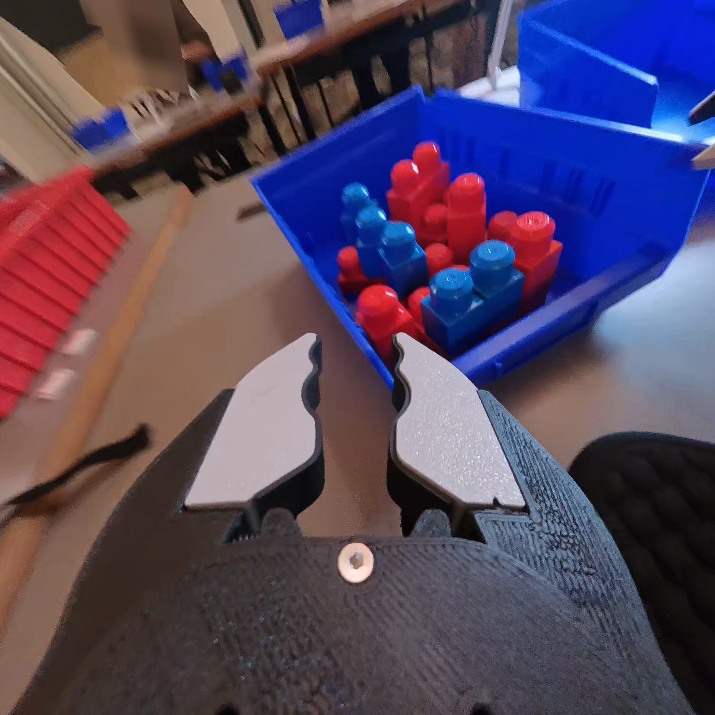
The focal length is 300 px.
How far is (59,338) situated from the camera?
1.315ft

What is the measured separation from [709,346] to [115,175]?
231.9 centimetres

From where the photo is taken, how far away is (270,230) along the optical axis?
0.46 metres

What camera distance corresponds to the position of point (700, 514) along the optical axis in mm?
142

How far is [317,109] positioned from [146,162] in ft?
6.94

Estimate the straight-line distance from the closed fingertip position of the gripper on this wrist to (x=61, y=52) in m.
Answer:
2.16

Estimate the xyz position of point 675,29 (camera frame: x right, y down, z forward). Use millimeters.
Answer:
(394, -406, 372)

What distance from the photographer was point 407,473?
2.73 inches

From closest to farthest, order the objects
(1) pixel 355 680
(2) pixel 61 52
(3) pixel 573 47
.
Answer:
(1) pixel 355 680 → (3) pixel 573 47 → (2) pixel 61 52

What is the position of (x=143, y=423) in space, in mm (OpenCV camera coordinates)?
(-214, 66, 300)

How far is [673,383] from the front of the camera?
19.3 cm

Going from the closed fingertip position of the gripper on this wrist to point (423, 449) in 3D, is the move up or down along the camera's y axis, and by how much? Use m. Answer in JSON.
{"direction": "down", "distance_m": 0.032}

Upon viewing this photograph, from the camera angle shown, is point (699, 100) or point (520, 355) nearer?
point (520, 355)

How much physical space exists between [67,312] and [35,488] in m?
0.27

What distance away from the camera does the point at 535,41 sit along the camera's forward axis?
33.5 centimetres

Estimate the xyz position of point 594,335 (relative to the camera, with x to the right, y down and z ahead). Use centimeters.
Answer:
(17.8, -1.6, 22.5)

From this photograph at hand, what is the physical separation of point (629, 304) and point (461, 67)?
2.76 meters

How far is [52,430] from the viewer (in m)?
0.30

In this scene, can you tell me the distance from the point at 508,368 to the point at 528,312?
71mm

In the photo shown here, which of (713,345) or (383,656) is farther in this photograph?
(713,345)

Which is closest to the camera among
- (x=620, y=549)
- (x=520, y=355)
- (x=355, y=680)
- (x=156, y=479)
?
(x=355, y=680)

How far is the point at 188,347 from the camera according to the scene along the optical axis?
1.170 feet

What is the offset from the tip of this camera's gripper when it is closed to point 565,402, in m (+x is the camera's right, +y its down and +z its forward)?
(0.143, 0.040, 0.060)

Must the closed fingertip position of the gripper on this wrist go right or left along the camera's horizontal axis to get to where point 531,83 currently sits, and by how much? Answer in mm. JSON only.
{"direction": "right", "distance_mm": 213}

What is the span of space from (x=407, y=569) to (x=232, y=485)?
0.131ft

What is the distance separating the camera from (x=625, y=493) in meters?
0.15

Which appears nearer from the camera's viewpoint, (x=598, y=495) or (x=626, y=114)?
(x=598, y=495)
